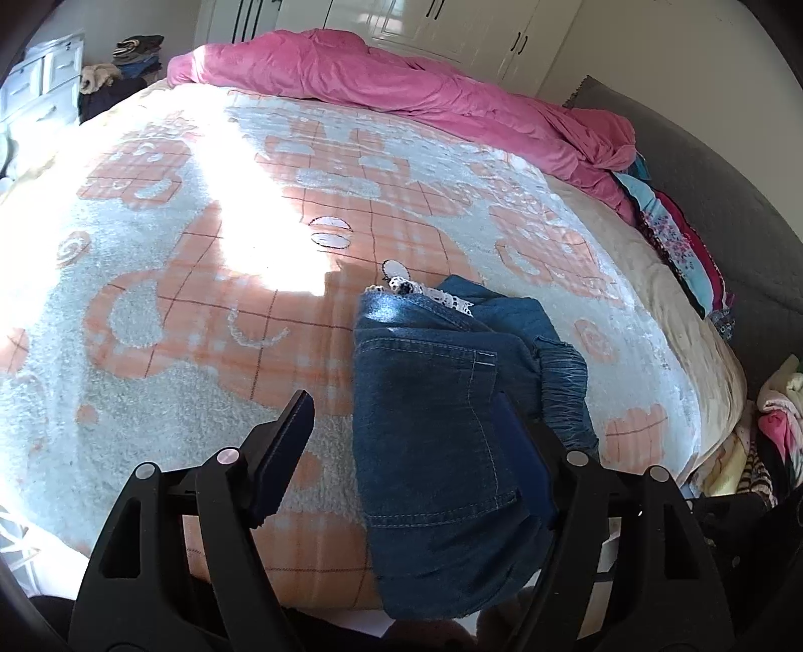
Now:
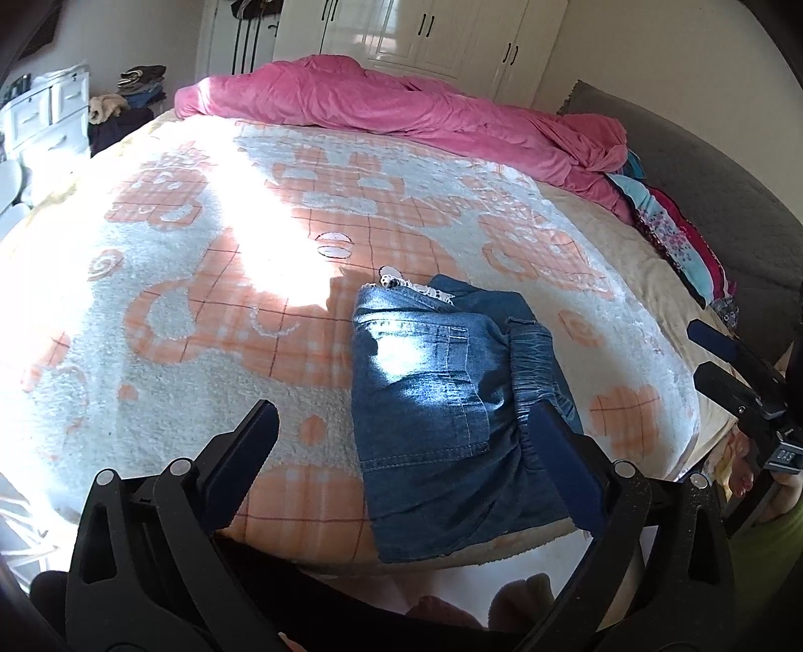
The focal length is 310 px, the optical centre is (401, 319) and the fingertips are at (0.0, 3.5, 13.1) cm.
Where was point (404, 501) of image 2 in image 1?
[420, 565]
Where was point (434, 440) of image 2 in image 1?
[457, 495]
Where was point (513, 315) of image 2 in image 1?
[538, 331]
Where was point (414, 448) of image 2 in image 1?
[433, 505]
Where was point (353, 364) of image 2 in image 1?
[354, 388]
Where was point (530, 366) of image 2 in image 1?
[563, 399]
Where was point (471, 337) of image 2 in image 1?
[499, 363]
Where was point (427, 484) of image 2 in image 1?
[449, 548]
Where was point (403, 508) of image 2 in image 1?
[419, 573]
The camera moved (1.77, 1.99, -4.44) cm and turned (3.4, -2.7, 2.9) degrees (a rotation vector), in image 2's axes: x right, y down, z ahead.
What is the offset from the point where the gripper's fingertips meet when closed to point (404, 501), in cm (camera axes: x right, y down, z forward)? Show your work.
Same point in image 1: (420, 565)
Lens distortion: too large to triangulate
Estimated depth ≈ 14.5 cm
Right of the camera ≈ 0.2 cm
Down from the camera ≈ 9.8 cm
Offset = (right, down, depth) − fingertips = (0.2, 9.8, 14.5) − (0.0, 3.5, 13.1) = (0.2, 6.3, 1.4) cm
Between the fingers? no
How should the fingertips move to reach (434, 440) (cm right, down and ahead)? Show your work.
Same point in image 1: (457, 495)
Lens distortion: too large to triangulate
Estimated depth ≈ 16.3 cm
Right of the camera ≈ 1.9 cm
Down from the camera ≈ 6.8 cm
Offset = (right, down, depth) − fingertips = (1.9, 6.8, 16.3) − (0.0, 3.5, 13.1) = (1.9, 3.3, 3.2) cm
Between the fingers? no
